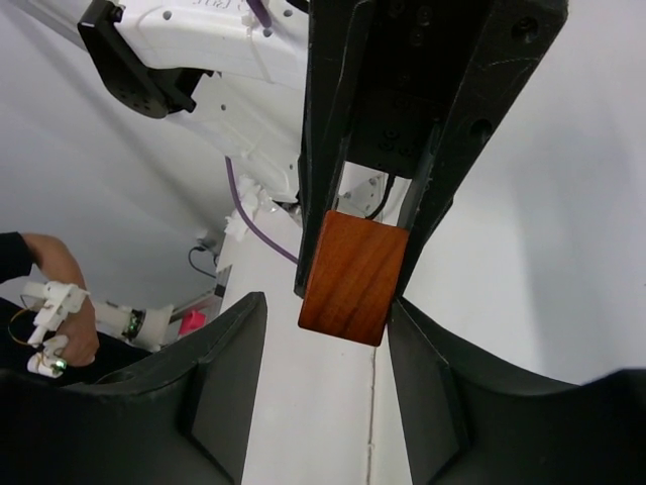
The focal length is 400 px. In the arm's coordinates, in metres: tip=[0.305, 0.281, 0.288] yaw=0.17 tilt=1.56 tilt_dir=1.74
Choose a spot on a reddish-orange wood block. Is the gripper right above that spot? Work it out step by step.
Reddish-orange wood block: pixel (359, 252)
Going straight down, the gripper lands at: (322, 305)
Gap right in the picture ~ 0.025 m
Gap up in the picture ~ 0.008 m
Picture right, in the arm's axes = (cos(yaw), sin(yaw)) = (cos(0.17), sin(0.17)) = (0.986, 0.169)
Picture up, in the arm's axes = (-sin(yaw), cos(yaw)) = (-0.169, 0.986)
Move = gap right * picture right + gap up * picture up = 0.025 * (0.986, 0.169) + 0.008 * (-0.169, 0.986) = (0.023, 0.012) m
Target = tip + move = (0.305, 0.281) + (0.023, 0.012) = (0.328, 0.293) m
Length of the move = sqrt(0.023**2 + 0.012**2) = 0.026 m
Lined up (within 0.02 m)? 0.026 >= 0.02, so no
